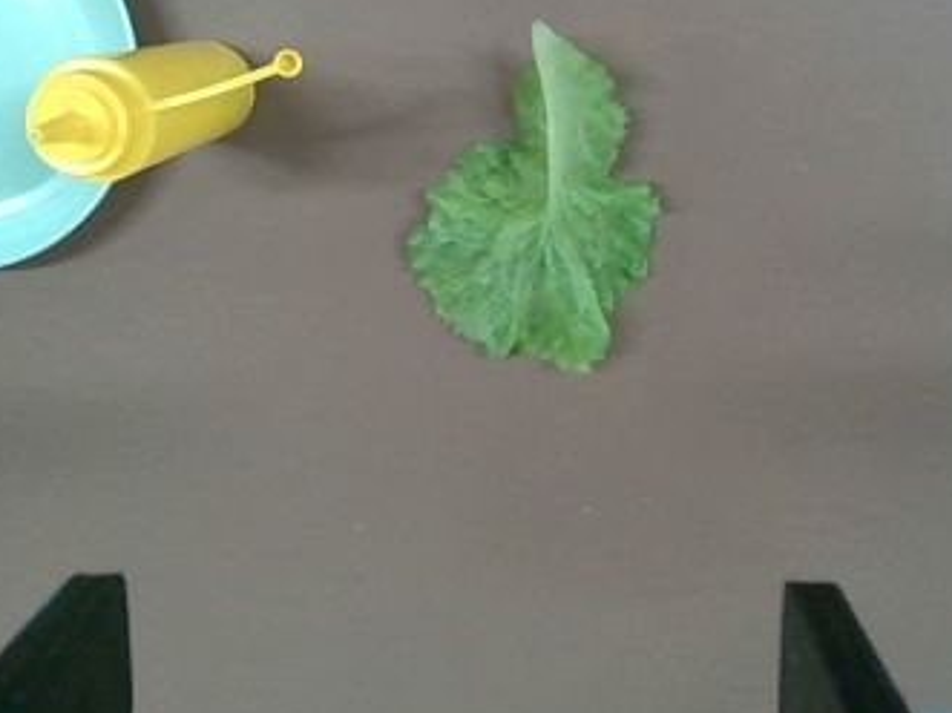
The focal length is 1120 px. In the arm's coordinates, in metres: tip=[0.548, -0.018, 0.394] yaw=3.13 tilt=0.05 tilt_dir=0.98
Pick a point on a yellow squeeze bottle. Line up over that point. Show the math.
Yellow squeeze bottle: pixel (113, 113)
Going straight down, the gripper lands at: (532, 199)
Error right in the image: about -0.147 m
Error up in the image: about 0.054 m
Image right, in the arm's axes = (cos(yaw), sin(yaw)) = (cos(3.13), sin(3.13)) = (-1.000, 0.012)
Image up, in the arm's axes = (-sin(yaw), cos(yaw)) = (-0.012, -1.000)
Move = error right * image right + error up * image up = -0.147 * (-1.000, 0.012) + 0.054 * (-0.012, -1.000) = (0.146, -0.056) m
Target = tip + move = (0.548, -0.018) + (0.146, -0.056) = (0.694, -0.074) m
Distance to move = sqrt(0.146^2 + (-0.056)^2) = 0.156 m
Lined up before the move (within 0.02 m)? 0.156 >= 0.02, so no
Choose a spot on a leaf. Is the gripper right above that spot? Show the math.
Leaf: pixel (527, 248)
Going straight down, the gripper lands at: (532, 199)
Error right in the image: about -0.003 m
Error up in the image: about -0.024 m
Image right, in the arm's axes = (cos(yaw), sin(yaw)) = (cos(3.13), sin(3.13)) = (-1.000, 0.012)
Image up, in the arm's axes = (-sin(yaw), cos(yaw)) = (-0.012, -1.000)
Move = error right * image right + error up * image up = -0.003 * (-1.000, 0.012) + (-0.024) * (-0.012, -1.000) = (0.003, 0.024) m
Target = tip + move = (0.548, -0.018) + (0.003, 0.024) = (0.551, 0.006) m
Distance to move = sqrt(0.003^2 + 0.024^2) = 0.024 m
Lined up (within 0.02 m)? 0.024 >= 0.02, so no
